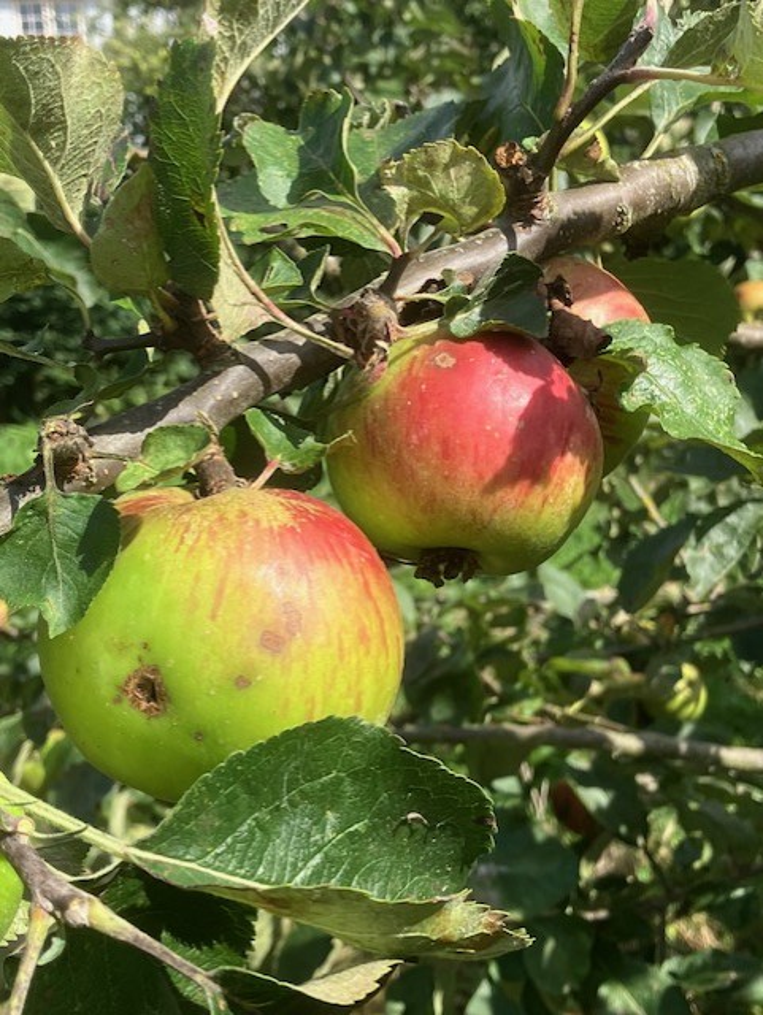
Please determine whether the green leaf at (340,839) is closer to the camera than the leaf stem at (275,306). Yes
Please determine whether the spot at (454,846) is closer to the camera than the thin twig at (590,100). Yes
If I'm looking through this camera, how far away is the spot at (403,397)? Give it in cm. 44.4
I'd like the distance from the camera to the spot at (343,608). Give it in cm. 40.5
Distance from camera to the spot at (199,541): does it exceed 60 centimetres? No
